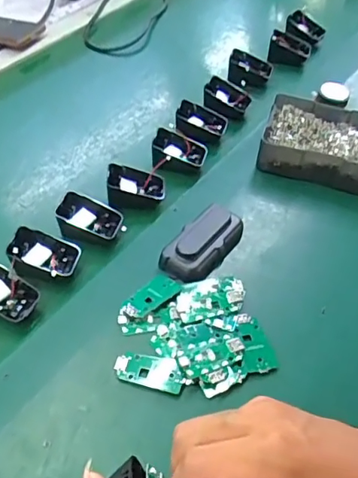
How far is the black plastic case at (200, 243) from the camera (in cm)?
54.4
